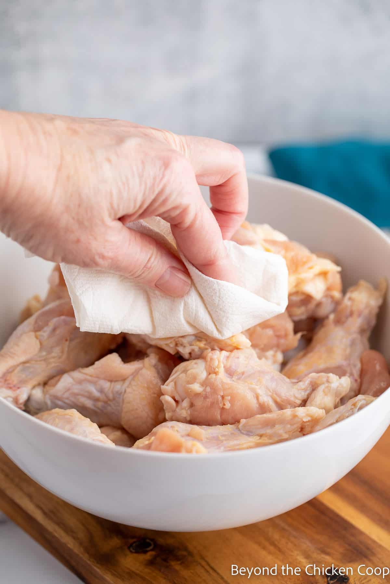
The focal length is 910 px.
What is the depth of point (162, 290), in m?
0.46
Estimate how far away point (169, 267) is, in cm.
45.4
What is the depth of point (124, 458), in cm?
40.0
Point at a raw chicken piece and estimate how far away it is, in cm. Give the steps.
Position in the image: (232, 432)
Edges: (134, 446), (323, 416)
Apparent span = √((323 − 134)² + (446 − 416)²) = 191 px
Real span ≈ 9.5 cm
Depth = focal length × real span / apparent span = 910 × 9.5 / 191 = 45.3 cm
